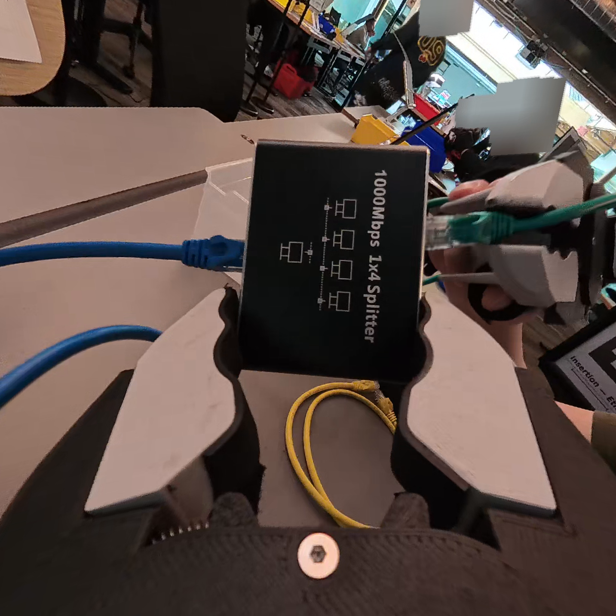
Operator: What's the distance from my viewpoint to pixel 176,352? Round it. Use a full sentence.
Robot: From the lens, pixel 176,352 is about 4 inches away.
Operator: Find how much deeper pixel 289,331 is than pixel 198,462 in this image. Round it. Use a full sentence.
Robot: The depth gap between pixel 198,462 and the farther pixel 289,331 is 2 inches.
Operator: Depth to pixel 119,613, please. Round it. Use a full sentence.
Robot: Measured from the camera, pixel 119,613 is 2 inches away.
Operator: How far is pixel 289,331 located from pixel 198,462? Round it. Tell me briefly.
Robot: Straight-line distance, pixel 289,331 to pixel 198,462: 2 inches.
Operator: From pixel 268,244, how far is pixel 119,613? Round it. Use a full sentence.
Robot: The real-world distance between pixel 268,244 and pixel 119,613 is approximately 4 inches.
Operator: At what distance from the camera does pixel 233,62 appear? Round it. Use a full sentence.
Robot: Pixel 233,62 lies at roughly 41 inches from the camera.
